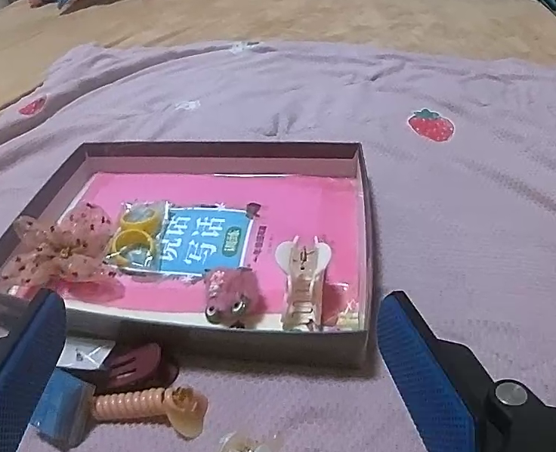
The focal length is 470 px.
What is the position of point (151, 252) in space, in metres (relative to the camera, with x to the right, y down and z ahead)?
(-0.105, 0.023, 0.376)

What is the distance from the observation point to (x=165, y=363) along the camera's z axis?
302 mm

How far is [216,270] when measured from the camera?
1.075 feet

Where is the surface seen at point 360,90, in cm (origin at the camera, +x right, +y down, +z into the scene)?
(11.4, -18.0, 60.1)

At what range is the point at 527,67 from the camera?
64.5 centimetres

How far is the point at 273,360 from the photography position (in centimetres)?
30.1

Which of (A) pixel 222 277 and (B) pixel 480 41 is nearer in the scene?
(A) pixel 222 277

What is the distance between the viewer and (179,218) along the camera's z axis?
41.9cm

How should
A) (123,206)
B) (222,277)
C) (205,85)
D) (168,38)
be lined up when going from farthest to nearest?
(168,38) > (205,85) > (123,206) > (222,277)

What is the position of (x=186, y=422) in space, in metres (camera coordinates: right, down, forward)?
(-0.054, 0.124, 0.268)

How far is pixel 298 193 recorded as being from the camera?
446 mm

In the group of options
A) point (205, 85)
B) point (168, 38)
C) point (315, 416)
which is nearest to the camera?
point (315, 416)

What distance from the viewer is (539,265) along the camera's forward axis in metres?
0.34

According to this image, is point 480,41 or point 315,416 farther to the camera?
point 480,41

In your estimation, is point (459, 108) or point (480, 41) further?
point (480, 41)

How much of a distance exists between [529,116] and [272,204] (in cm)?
36.3

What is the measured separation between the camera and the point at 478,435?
0.07 meters

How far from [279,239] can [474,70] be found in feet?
1.52

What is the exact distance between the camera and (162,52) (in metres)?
0.72

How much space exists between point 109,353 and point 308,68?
1.691 ft

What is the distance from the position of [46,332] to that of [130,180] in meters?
0.40

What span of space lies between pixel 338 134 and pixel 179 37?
52.0 centimetres

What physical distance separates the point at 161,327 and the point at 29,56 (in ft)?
3.09
